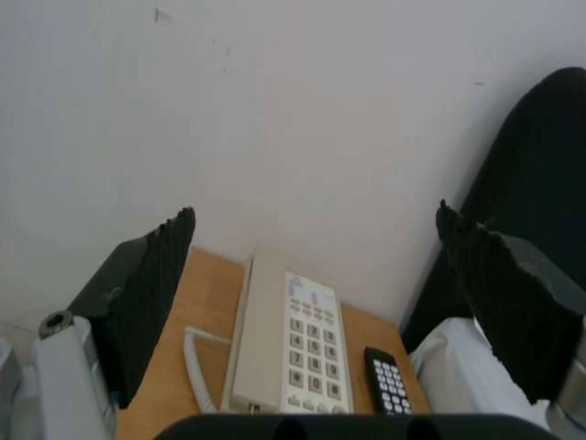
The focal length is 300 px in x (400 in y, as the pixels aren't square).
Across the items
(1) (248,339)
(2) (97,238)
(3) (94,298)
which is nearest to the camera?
(3) (94,298)

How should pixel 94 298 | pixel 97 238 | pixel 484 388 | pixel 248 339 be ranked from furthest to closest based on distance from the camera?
pixel 97 238 → pixel 484 388 → pixel 248 339 → pixel 94 298

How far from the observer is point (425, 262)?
576 millimetres

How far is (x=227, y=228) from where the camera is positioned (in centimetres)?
54.0

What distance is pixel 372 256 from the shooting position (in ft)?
1.86

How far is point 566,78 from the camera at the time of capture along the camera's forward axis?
17.19 inches

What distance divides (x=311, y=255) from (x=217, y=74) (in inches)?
11.24

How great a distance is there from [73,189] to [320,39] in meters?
0.45

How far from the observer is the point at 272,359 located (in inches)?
13.10

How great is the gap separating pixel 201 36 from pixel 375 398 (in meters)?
0.47

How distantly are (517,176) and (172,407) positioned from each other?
548 millimetres

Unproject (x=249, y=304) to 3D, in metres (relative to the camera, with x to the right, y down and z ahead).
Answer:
(-0.052, 0.076, 0.368)

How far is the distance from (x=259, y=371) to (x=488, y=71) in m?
0.48

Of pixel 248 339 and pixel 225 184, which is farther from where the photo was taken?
pixel 225 184

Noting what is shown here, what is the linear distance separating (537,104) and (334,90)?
1.002 feet

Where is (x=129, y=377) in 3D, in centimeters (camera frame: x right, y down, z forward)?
(-4.2, 3.0, 7.7)

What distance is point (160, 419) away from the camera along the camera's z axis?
0.30 m

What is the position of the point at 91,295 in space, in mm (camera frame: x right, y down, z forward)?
(-52, 14, 76)

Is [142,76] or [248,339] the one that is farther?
[142,76]

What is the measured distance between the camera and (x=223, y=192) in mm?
520

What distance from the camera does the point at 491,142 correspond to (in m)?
0.51

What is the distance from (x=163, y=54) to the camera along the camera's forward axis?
1.479 feet

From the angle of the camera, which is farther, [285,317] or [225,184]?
[225,184]
